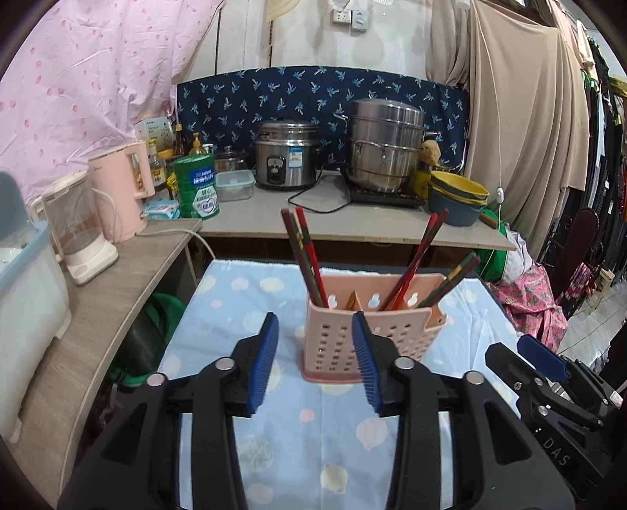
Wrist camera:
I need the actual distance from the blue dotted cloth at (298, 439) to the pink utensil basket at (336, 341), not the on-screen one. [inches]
5.4 inches

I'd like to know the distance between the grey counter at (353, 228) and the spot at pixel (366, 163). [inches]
10.2 inches

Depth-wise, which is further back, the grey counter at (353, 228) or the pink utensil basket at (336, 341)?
the grey counter

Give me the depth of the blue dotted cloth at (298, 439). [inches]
9.0 inches

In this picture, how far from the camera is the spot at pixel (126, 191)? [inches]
18.1 inches

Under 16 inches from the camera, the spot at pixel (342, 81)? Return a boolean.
false

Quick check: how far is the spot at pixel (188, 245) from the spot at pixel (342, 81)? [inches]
36.0 inches

